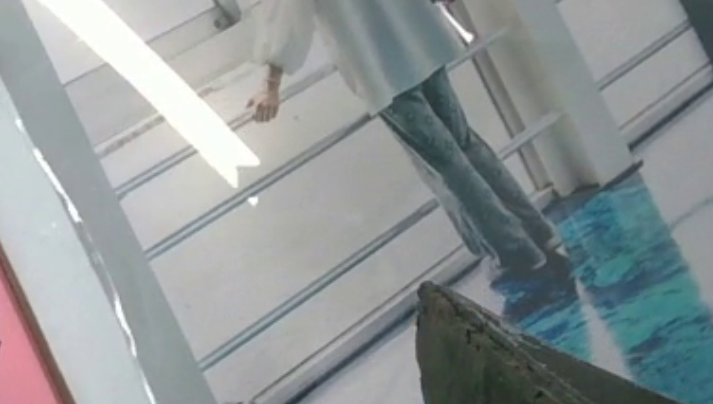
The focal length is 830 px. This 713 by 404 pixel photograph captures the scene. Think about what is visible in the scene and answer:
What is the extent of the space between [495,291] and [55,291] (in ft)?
0.50

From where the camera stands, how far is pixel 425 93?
0.961ft

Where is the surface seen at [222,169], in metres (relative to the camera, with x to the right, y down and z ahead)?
(-0.047, -0.011, 0.286)

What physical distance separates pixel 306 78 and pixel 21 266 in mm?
120

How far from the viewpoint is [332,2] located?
0.29 m

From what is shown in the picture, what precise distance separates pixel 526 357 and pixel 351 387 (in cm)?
18.0

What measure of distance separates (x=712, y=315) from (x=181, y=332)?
179mm

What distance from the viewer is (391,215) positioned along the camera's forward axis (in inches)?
11.48

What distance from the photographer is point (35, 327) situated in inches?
10.83

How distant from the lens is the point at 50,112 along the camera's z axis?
0.917 ft

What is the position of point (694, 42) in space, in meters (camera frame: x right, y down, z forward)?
(0.113, -0.055, 0.301)

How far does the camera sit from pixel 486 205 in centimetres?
29.6

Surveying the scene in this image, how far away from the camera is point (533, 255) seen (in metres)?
0.30

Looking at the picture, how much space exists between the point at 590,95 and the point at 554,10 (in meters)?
0.03

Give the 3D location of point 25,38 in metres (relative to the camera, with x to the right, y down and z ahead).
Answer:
(-0.119, -0.059, 0.280)

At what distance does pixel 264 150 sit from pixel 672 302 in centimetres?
14.7

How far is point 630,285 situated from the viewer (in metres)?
0.30

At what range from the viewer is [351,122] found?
291mm
